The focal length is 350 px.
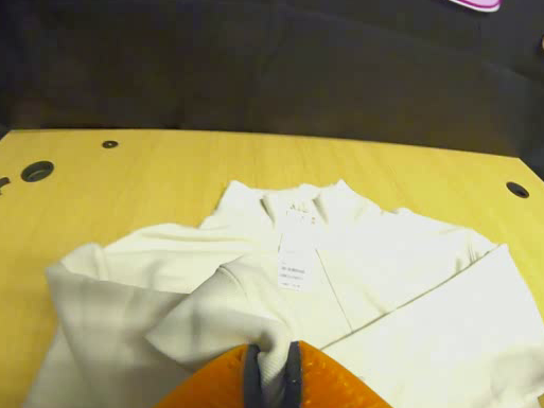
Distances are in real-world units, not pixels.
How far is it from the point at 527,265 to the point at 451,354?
248mm

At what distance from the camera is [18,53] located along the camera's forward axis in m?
0.36

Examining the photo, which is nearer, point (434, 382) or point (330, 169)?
point (434, 382)

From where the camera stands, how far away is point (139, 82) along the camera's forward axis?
45.8 centimetres

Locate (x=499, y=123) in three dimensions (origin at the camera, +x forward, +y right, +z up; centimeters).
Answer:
(55.2, 45.7, 18.2)

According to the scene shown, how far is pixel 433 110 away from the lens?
1.735 feet

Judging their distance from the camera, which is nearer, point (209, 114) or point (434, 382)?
point (434, 382)

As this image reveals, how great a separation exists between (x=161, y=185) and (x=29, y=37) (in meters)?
0.33

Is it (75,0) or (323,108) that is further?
(323,108)

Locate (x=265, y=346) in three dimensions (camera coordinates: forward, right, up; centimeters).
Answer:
(13.6, -0.3, -7.0)

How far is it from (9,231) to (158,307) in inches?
10.63

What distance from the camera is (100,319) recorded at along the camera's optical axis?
0.796 ft

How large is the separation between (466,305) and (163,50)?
520mm

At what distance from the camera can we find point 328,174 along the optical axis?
509 millimetres

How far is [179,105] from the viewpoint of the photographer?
51.0 cm

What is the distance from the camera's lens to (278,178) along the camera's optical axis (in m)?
0.49

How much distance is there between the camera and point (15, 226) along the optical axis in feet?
1.15

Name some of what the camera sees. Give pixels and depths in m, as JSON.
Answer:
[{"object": "sleeve", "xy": [210, 323], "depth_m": 0.155}, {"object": "garment", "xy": [437, 317], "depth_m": 0.300}]
